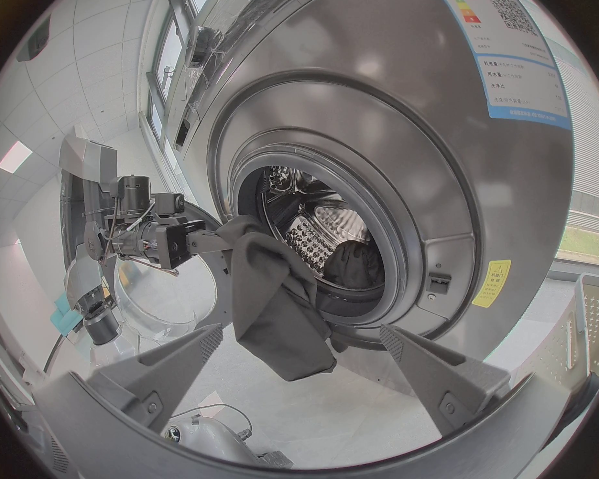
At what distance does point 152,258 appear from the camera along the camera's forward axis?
184mm

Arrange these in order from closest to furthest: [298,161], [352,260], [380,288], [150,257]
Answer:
[298,161]
[150,257]
[380,288]
[352,260]

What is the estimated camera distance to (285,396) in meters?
0.43

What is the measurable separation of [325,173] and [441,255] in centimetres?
12.6

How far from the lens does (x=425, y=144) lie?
0.08 m

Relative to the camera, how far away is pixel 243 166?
22.0cm

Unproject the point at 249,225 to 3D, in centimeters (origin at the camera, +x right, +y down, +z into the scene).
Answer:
(-6.5, -1.9, 21.5)

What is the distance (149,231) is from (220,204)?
186 millimetres

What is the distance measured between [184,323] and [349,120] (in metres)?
0.61

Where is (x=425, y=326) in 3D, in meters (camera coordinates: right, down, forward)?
(0.155, 0.106, 0.162)

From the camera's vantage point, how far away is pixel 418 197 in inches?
4.28

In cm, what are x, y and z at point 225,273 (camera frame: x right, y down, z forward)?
(-18.3, 8.5, 39.3)

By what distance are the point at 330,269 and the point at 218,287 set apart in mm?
293

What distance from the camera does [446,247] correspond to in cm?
11.1

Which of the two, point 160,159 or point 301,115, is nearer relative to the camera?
point 301,115

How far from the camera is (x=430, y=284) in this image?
0.452 ft

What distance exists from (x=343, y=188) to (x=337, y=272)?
0.29 meters

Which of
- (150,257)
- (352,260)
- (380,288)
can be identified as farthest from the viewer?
(352,260)

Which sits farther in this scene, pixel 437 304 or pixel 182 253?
pixel 182 253

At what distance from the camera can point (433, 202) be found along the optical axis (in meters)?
0.10

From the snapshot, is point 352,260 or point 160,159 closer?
point 352,260

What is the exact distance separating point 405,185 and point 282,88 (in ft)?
0.43

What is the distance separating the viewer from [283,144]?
6.34 inches
